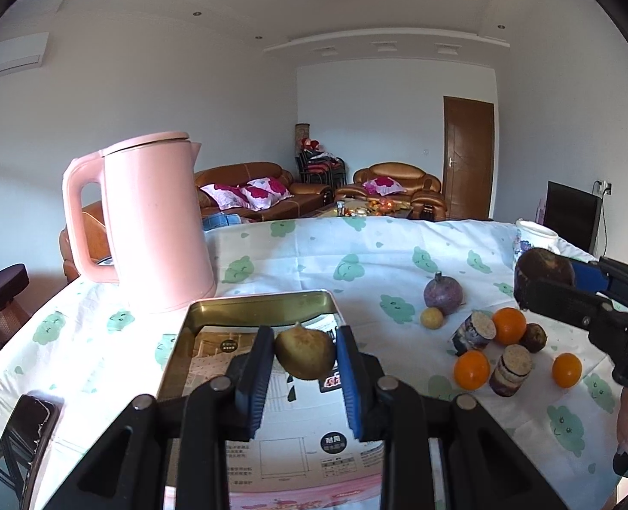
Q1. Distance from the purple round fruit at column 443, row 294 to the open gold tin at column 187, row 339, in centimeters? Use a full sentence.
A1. The Euclidean distance from the open gold tin at column 187, row 339 to the purple round fruit at column 443, row 294 measures 28.7 centimeters.

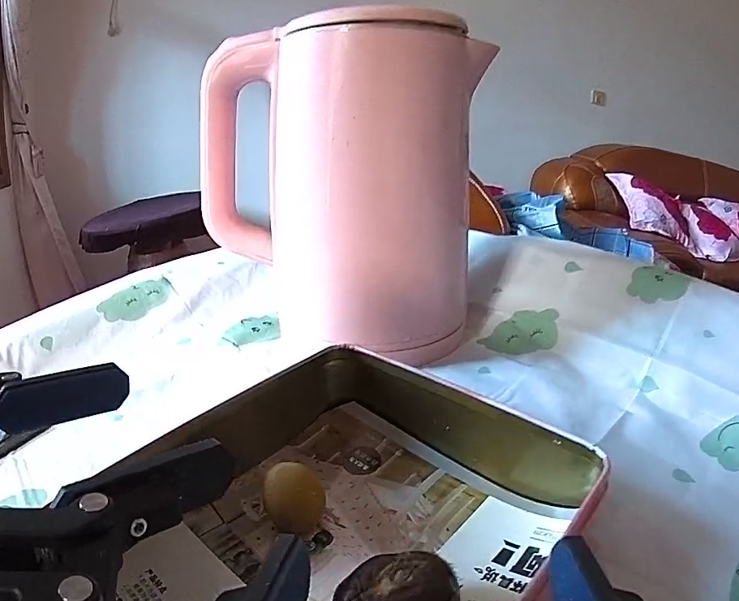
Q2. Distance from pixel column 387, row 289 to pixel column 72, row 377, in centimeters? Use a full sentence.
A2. The Euclidean distance from pixel column 72, row 377 to pixel column 387, row 289 measures 19.7 centimeters.

